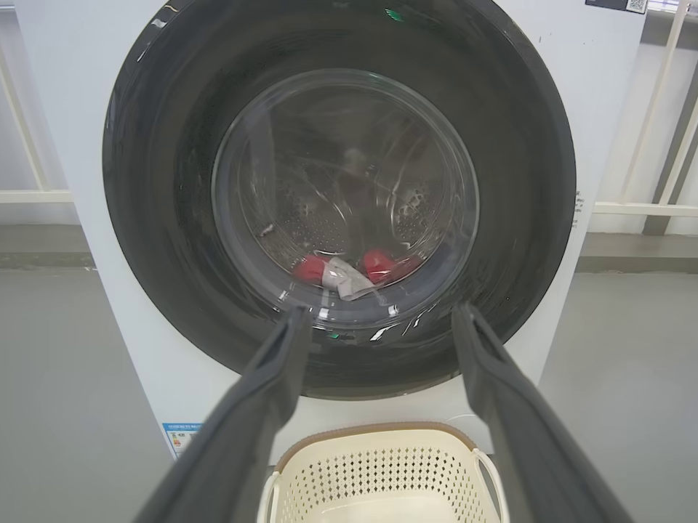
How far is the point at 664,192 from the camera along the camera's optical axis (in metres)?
1.224

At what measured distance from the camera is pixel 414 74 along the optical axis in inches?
12.30

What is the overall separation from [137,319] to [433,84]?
0.440m

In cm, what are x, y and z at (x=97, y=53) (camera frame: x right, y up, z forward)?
(-22.9, 19.0, 33.2)

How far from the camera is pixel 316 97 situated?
363mm

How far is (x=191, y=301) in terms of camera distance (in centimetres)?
42.0

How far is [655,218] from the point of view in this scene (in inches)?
53.92

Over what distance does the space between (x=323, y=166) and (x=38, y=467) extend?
28.54 inches

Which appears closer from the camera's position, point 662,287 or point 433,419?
point 433,419

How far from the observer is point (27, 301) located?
1.070 meters

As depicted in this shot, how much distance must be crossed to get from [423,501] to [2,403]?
85.4 centimetres

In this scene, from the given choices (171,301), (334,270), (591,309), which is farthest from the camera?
(591,309)

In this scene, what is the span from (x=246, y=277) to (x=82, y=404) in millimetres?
586

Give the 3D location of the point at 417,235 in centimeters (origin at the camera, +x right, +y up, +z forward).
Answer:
(9.2, 3.5, 46.9)

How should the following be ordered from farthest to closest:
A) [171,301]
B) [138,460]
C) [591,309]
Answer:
[591,309], [138,460], [171,301]

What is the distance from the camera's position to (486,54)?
0.939 feet

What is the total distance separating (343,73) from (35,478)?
811 millimetres

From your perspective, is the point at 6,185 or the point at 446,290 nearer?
the point at 446,290

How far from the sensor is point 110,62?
1.100 feet

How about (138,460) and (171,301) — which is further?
(138,460)

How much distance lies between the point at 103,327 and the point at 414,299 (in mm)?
883

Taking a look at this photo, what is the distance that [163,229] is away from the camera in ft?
1.272

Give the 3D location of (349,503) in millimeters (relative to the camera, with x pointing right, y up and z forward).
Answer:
(1, -378, 559)
